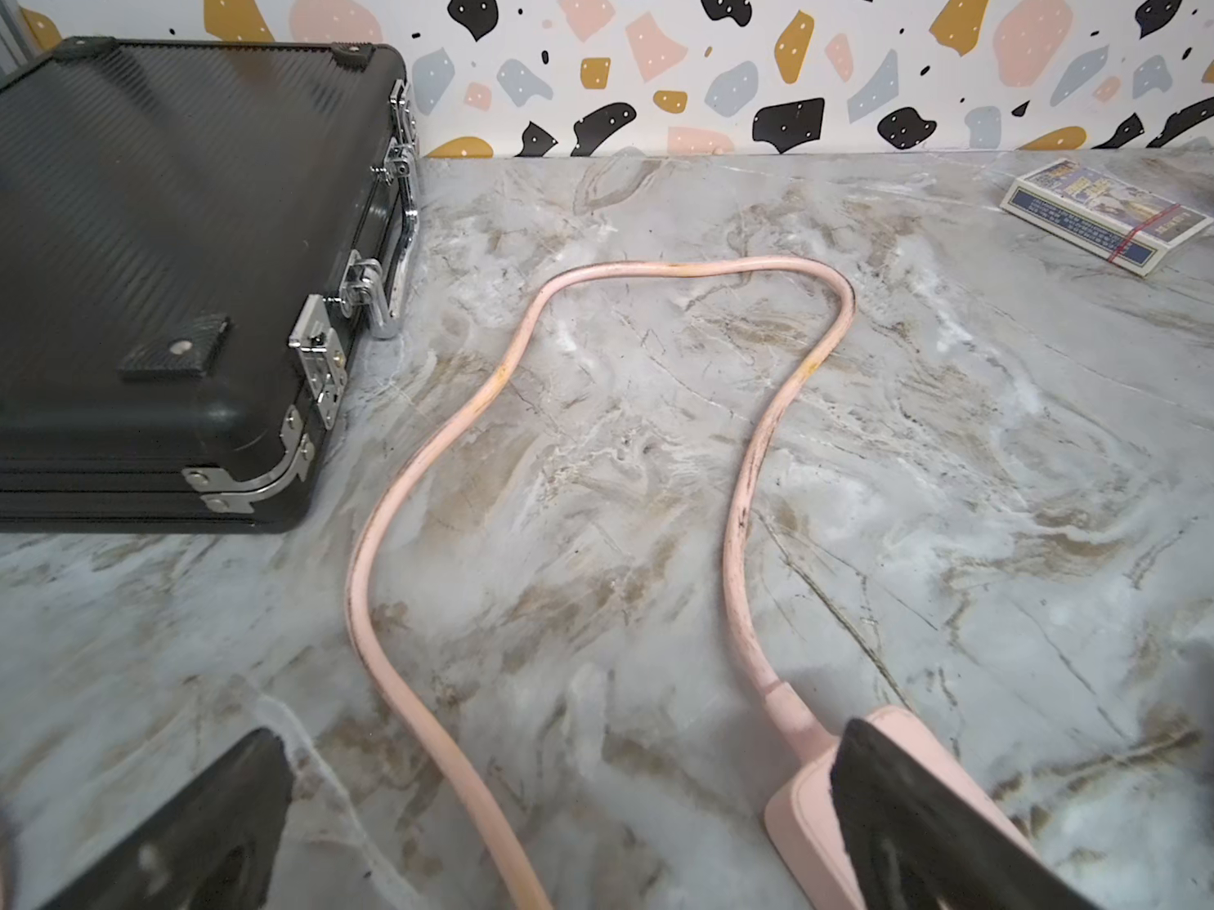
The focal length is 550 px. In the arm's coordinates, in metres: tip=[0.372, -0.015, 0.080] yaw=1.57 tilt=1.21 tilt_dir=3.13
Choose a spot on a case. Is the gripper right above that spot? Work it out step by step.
Case: at (87, 295)
Spot straight below the gripper: (554, 830)
Offset right in the picture ≈ -0.155 m
Offset up in the picture ≈ 0.128 m
Picture right, in the arm's axes = (cos(yaw), sin(yaw)) = (cos(1.57), sin(1.57)) = (0.001, 1.000)
Picture up, in the arm's axes = (-sin(yaw), cos(yaw)) = (-1.000, 0.001)
Move = offset right × picture right + offset up × picture up = -0.155 × (0.001, 1.000) + 0.128 × (-1.000, 0.001) = (-0.128, -0.155) m
Target = tip + move = (0.372, -0.015) + (-0.128, -0.155) = (0.244, -0.170) m
Length of the move = √((-0.128)² + (-0.155)²) = 0.201 m
Lined up (within 0.02 m)? 0.201 ≥ 0.02, so no
